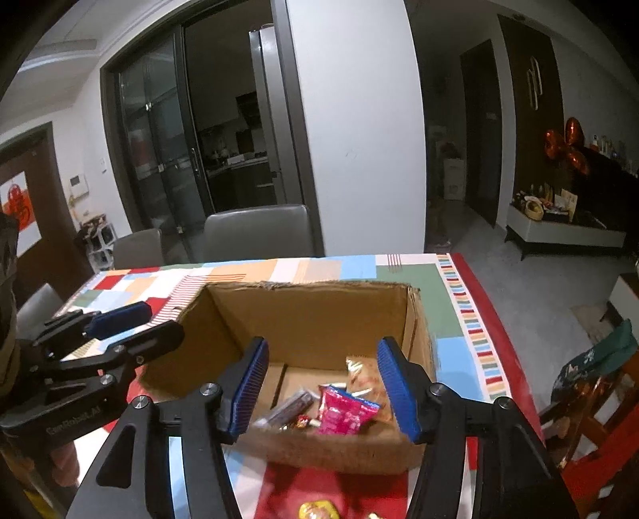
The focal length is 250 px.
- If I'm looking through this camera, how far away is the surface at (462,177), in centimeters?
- ~273.5 centimeters
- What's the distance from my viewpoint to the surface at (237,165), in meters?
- ~2.903 meters
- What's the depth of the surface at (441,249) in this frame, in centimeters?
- ~151.5 centimeters
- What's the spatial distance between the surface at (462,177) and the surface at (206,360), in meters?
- ~3.489 meters
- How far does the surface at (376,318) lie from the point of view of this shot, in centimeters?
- ~24.6 centimeters
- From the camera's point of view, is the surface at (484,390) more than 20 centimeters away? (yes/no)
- Yes
